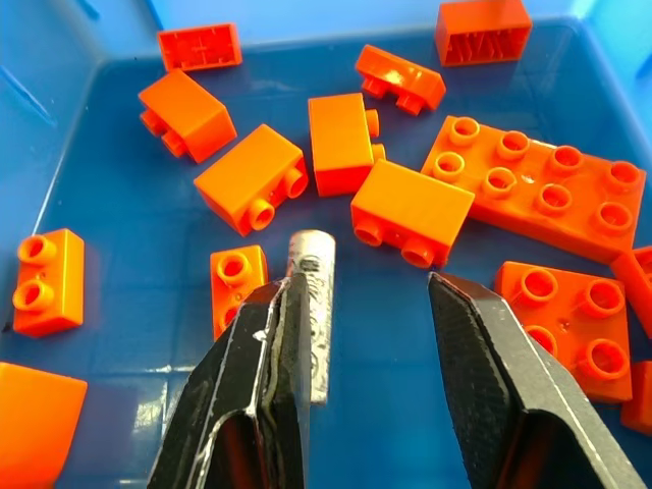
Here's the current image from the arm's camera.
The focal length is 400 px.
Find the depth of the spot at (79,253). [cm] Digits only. 13.3
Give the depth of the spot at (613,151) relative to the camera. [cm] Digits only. 13.2
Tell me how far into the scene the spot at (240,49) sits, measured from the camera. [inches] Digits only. 6.9
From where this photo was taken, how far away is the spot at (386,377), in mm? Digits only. 107
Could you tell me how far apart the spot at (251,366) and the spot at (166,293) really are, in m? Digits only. 0.074
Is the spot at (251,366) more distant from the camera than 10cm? No.
